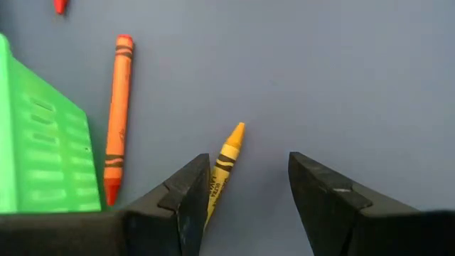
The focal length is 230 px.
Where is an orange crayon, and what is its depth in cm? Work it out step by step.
Position in the image: (116, 113)
Edges: (110, 206), (125, 34)
Span in the image = sqrt((125 - 110)**2 + (206 - 34)**2) = 173 px
Actual span ~ 9.3 cm
Distance from the camera = focal length * actual span / span in the image = 230 * 9.3 / 173 = 12.4 cm
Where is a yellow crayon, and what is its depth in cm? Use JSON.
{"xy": [227, 160], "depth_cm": 11.5}
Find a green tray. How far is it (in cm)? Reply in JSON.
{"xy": [43, 148], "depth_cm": 8.7}
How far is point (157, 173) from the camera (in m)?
0.12
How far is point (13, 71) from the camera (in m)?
0.08
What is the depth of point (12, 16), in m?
0.15
